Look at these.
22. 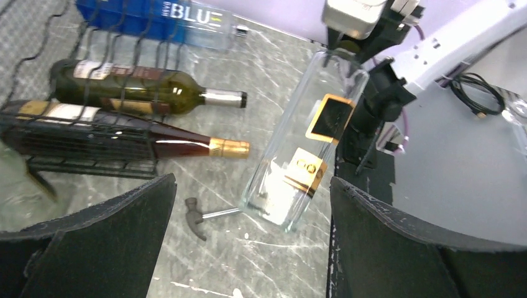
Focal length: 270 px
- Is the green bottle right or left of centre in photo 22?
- left
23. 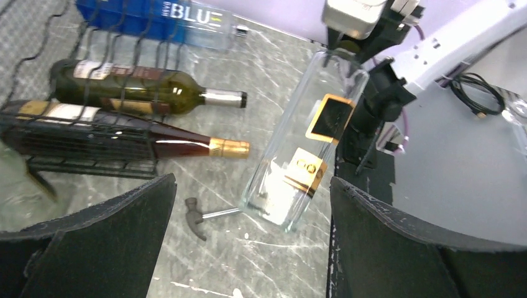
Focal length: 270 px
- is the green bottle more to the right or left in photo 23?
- left
